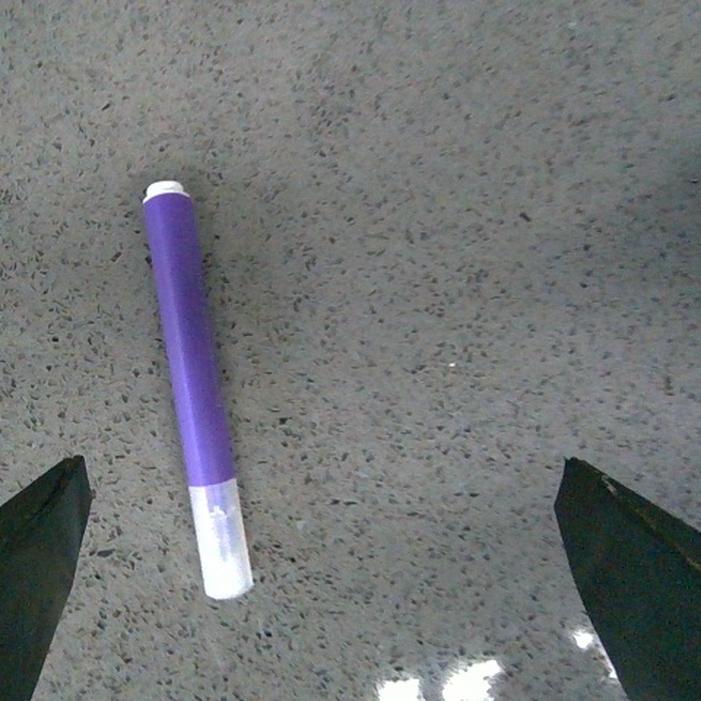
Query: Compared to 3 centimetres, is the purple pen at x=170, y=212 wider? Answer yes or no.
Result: No.
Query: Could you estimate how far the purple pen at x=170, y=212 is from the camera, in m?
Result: 0.18
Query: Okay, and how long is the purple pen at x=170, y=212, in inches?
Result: 5
